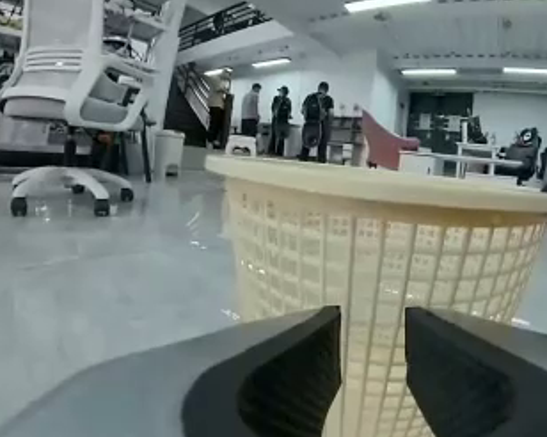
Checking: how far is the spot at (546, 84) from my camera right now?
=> Looks like 3.12 metres.
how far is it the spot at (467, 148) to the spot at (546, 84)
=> Around 3.35 metres, point to point.
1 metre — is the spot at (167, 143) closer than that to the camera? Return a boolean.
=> false
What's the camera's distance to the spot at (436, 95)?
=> Estimated at 4.49 metres.
